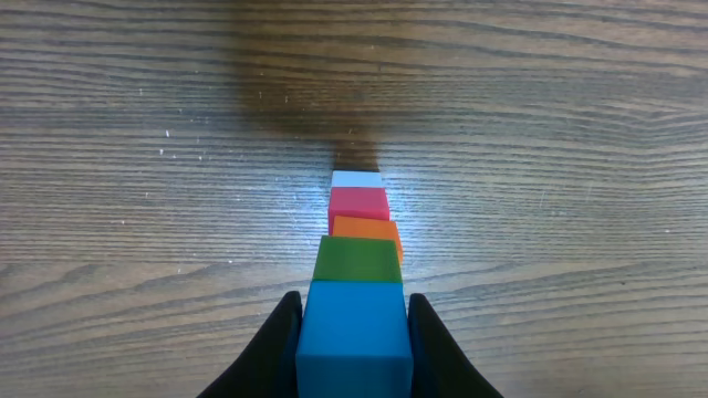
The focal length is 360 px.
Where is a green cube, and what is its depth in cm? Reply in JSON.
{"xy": [355, 259], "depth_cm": 10.6}
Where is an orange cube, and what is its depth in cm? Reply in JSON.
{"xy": [352, 227], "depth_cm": 14.5}
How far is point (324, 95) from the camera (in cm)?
18.2
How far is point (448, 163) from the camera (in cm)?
19.7
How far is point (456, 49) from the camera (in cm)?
17.5
